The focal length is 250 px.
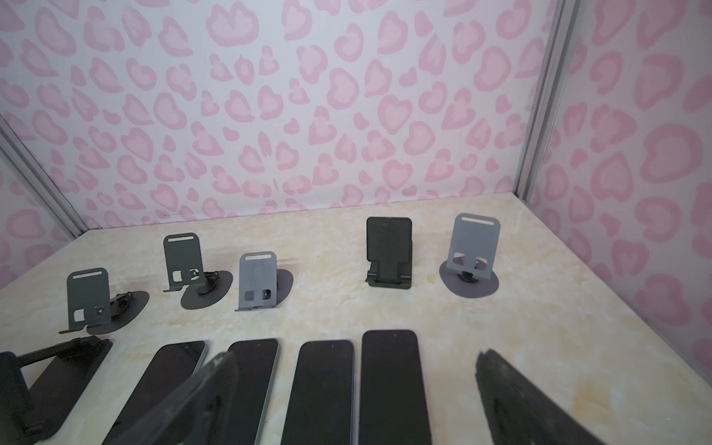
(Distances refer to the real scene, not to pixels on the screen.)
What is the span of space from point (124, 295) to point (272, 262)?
0.284m

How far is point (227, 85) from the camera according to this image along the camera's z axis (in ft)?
1.730

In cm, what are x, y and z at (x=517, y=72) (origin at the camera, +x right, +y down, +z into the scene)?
(32.4, -28.1, 49.4)

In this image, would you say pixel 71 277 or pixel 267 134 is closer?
pixel 71 277

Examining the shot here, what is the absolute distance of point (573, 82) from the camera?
1.494 ft

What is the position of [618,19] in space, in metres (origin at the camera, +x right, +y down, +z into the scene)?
(0.393, -0.284, 0.370)

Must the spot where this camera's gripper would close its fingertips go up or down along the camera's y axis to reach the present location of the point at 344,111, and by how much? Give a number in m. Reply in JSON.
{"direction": "up", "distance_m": 0.278}

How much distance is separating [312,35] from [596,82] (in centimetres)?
50.1

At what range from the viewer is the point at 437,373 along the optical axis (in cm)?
29.1

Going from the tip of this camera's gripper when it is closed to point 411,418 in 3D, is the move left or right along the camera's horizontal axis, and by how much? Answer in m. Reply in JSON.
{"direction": "right", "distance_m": 0.059}

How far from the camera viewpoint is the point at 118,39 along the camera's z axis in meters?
0.493

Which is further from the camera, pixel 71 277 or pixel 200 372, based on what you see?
pixel 71 277

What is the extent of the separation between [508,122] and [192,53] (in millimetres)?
671

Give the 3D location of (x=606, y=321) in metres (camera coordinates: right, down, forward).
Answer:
(0.320, 0.117, 0.315)

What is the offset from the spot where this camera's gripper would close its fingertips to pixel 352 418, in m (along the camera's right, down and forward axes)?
(0.000, 0.141, 0.167)

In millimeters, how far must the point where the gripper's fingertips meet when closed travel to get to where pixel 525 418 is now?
55

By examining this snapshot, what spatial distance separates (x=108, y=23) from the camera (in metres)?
0.481

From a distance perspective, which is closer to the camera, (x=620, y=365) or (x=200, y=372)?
(x=200, y=372)

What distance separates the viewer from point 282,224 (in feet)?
1.931

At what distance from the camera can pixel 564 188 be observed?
1.625 feet

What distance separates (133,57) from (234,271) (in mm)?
462

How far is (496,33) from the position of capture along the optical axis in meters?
0.465

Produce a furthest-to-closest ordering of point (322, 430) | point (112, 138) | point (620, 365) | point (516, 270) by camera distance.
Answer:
point (112, 138) → point (516, 270) → point (620, 365) → point (322, 430)

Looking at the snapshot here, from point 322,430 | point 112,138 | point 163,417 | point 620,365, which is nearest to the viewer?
point 163,417

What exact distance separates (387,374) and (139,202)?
761mm

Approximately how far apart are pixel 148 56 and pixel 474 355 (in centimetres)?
76.0

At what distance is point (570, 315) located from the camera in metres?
0.328
